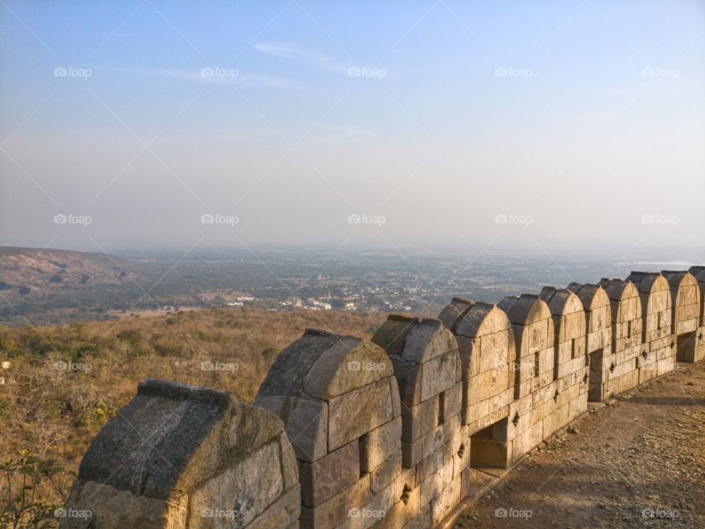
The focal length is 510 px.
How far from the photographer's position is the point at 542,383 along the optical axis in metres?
6.95

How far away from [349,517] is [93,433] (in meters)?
7.53

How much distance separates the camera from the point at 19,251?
1159 inches

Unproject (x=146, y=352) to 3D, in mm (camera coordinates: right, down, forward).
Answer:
(-5839, 2488, 14469)

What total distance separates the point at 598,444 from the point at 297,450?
5.64 meters

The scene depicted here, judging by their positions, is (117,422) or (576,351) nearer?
(117,422)

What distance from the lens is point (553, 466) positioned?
655 cm

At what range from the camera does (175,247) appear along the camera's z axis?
6353 centimetres

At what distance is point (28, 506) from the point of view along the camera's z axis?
4.52 meters

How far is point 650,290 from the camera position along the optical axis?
9539mm

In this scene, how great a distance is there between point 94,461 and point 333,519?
5.81 ft

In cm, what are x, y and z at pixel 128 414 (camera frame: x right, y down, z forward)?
(-108, 72, 246)

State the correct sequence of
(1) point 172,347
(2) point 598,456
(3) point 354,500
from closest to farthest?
(3) point 354,500 → (2) point 598,456 → (1) point 172,347

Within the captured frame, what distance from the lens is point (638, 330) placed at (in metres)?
9.55

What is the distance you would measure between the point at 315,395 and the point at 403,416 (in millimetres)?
1313

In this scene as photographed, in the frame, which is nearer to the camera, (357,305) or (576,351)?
(576,351)

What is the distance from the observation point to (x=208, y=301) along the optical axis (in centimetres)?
2797

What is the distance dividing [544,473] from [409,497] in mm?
2703

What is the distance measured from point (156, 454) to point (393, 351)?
103 inches

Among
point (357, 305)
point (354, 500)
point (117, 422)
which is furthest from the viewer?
point (357, 305)

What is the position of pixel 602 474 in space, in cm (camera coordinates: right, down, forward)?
(313, 263, 638)

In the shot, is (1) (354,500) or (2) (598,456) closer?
(1) (354,500)

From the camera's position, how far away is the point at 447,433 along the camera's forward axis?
5.09 m
